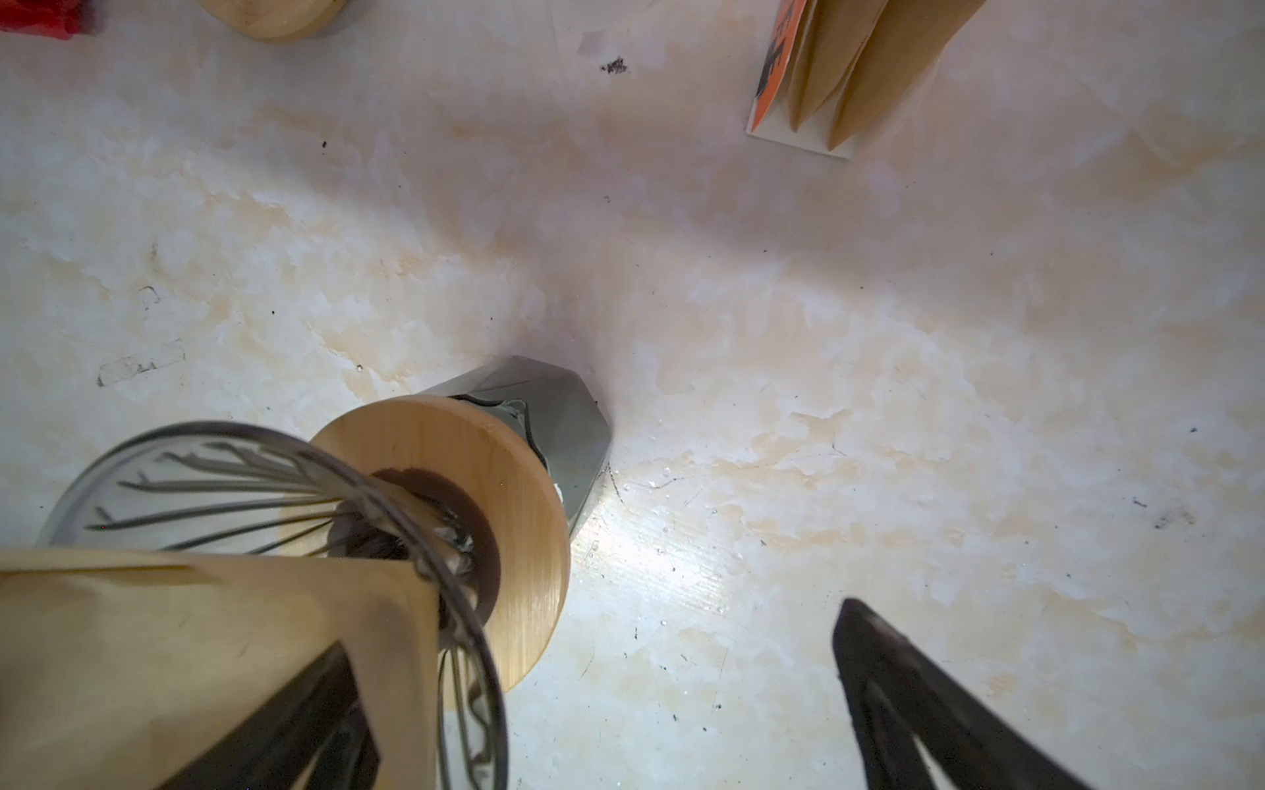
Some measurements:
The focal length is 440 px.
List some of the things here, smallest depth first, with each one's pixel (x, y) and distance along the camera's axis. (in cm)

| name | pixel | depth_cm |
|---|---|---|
| round wooden lid | [457, 442] | 13.8 |
| brown paper packet | [908, 36] | 15.6 |
| brown paper packet | [838, 32] | 16.3 |

